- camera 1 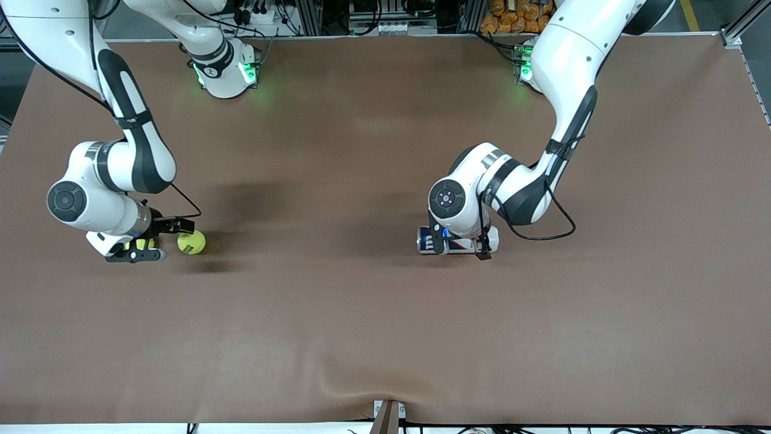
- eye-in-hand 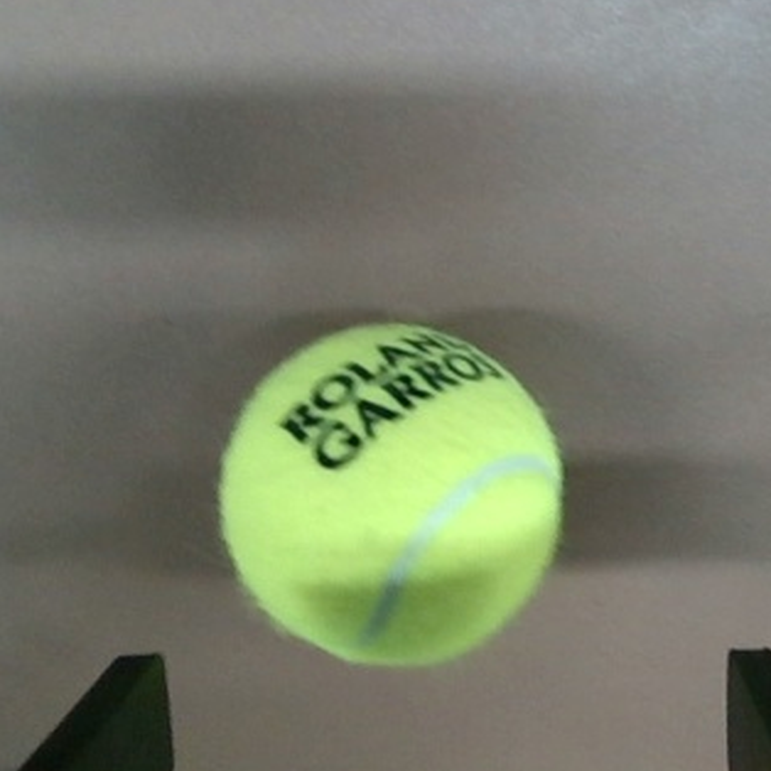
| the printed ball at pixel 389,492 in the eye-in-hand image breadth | 6.6 cm |
